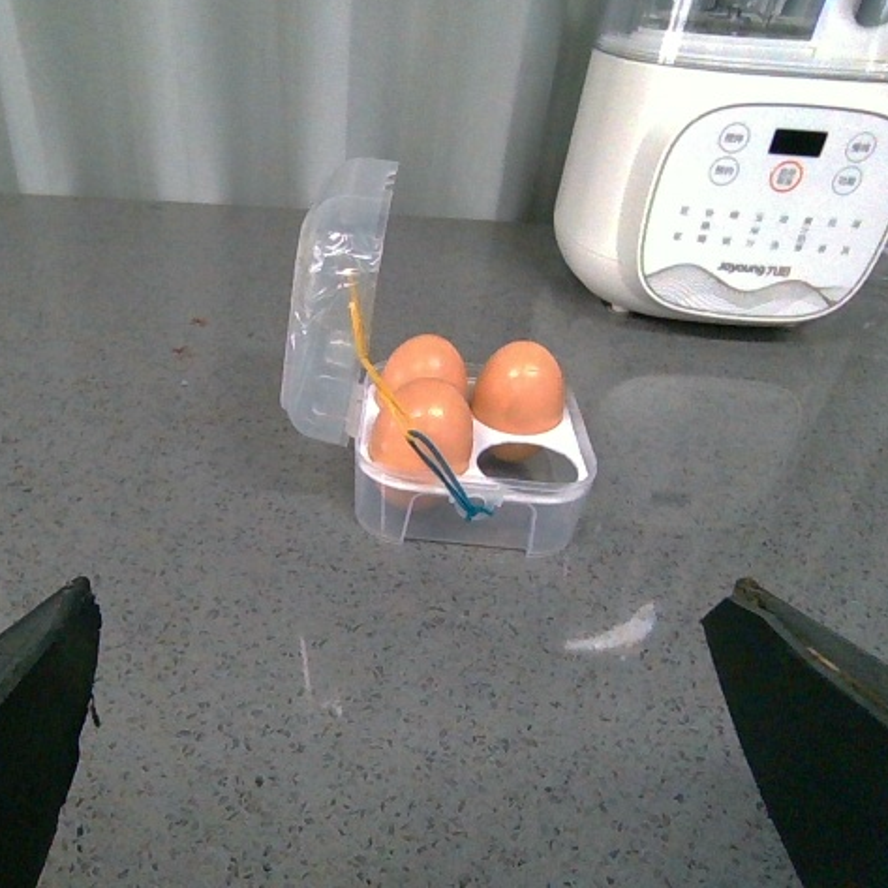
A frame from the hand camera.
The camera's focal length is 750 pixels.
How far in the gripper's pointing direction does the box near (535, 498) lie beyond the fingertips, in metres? around 0.167 m
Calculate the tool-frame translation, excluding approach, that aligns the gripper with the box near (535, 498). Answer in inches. right 2.7 in, down 3.7 in
